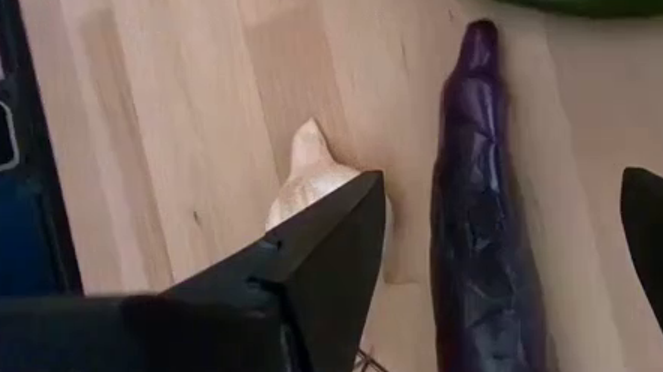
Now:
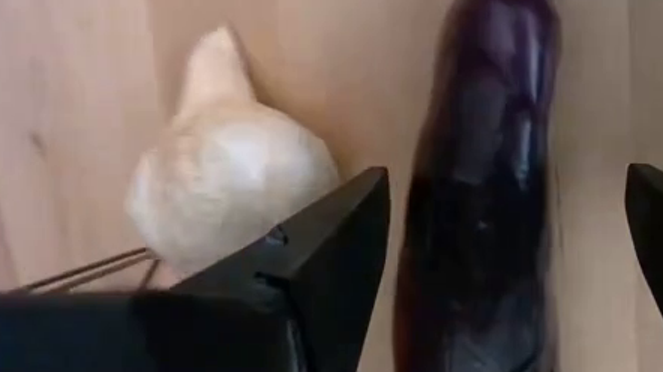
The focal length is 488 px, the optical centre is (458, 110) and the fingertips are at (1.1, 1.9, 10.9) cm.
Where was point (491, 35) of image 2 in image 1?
[464, 99]
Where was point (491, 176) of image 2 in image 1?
[474, 186]
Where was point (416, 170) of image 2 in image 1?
[432, 190]
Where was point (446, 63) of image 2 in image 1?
[442, 120]
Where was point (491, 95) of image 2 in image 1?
[469, 136]
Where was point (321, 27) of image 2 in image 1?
[370, 109]
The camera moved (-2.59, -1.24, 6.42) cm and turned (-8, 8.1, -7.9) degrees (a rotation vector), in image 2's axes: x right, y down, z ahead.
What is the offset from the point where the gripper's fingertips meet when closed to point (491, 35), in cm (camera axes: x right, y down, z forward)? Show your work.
In image 1: (464, 99)
Lens distortion: small
With the camera's turn undone = (464, 99) rotated by (8, -8.1, 7.9) degrees = (401, 26)
Disparity in x = 401 - 491 = -90 px
Pixels from centre = 401 - 458 = -57 px
Depth = (focal length · move right - pixels from centre · move ahead) / disparity = (488 · (-2.59) - (-57) · 6.42) / (-90) = (-1263.92 - (-365.94)) / (-90) = -897.98 / (-90) = 10.0 cm
Right of the camera = (x - centre x) · depth / focal length = (491 - 458) · 10.0 / 488 = 0.7 cm
Down from the camera = (y - centre y) · depth / focal length = (35 - 110) · 10.0 / 488 = -1.5 cm
From the fingertips = (right, down, depth) - fingertips = (0.7, -1.5, 10.0) - (1.1, 1.9, 10.9) = (-0.4, -3.4, -0.9) cm
Between the fingers? no
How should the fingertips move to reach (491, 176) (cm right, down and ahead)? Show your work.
In image 1: (474, 186)
Lens distortion: small
With the camera's turn undone = (474, 186) rotated by (8, -8.1, 7.9) degrees = (399, 114)
Disparity in x = 399 - 491 = -92 px
Pixels from centre = 399 - 458 = -59 px
Depth = (focal length · move right - pixels from centre · move ahead) / disparity = (488 · (-2.59) - (-59) · 6.42) / (-92) = (-1263.92 - (-378.78)) / (-92) = -885.14 / (-92) = 9.6 cm
Right of the camera = (x - centre x) · depth / focal length = (491 - 458) · 9.6 / 488 = 0.6 cm
Down from the camera = (y - centre y) · depth / focal length = (176 - 110) · 9.6 / 488 = 1.3 cm
From the fingertips = (right, down, depth) - fingertips = (0.6, 1.3, 9.6) - (1.1, 1.9, 10.9) = (-0.5, -0.6, -1.3) cm
Between the fingers? yes
